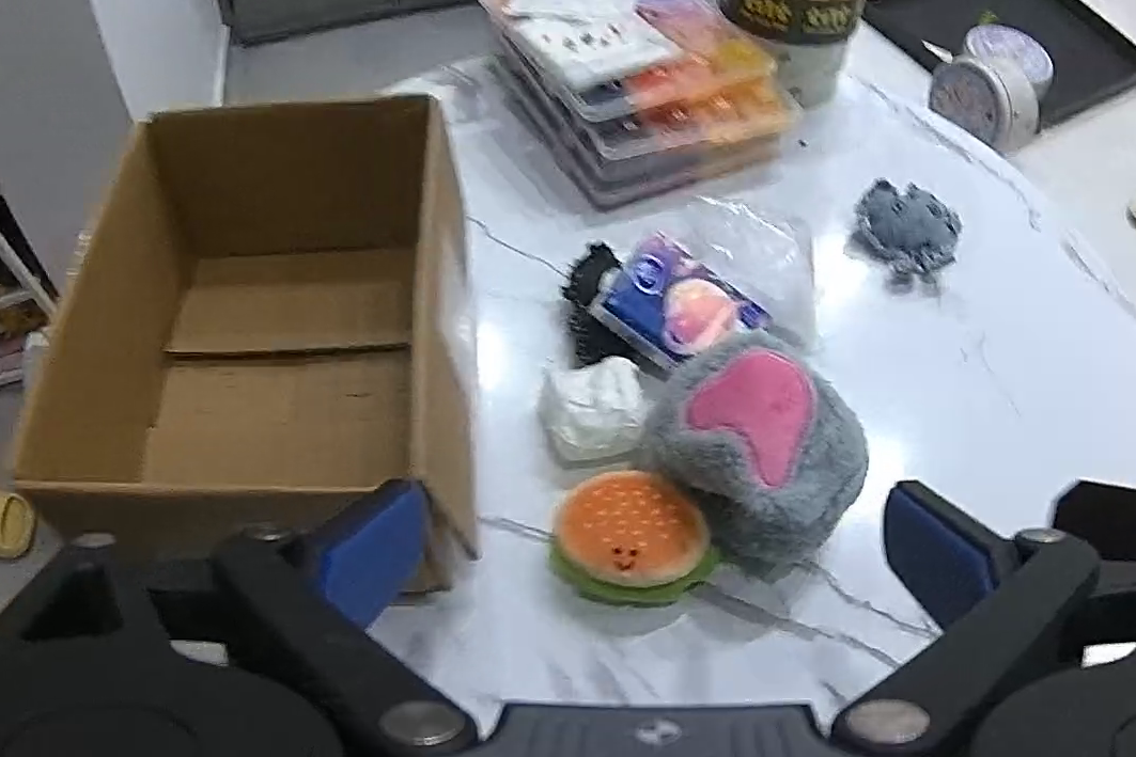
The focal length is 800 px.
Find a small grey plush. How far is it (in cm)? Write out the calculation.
Pixel: (911, 231)
Endpoints: (869, 188), (946, 265)
Apparent span = sqrt((946 - 869)^2 + (265 - 188)^2) = 109 px
Real span ≈ 6.4 cm
Depth = focal length * real span / apparent span = 800 * 6.4 / 109 = 47.0 cm
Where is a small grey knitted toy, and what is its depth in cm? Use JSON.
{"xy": [762, 443], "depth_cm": 28.1}
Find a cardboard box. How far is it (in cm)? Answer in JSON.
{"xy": [264, 346], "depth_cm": 35.5}
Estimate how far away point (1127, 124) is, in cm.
104.3
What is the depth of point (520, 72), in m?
0.504
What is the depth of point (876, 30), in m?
1.124
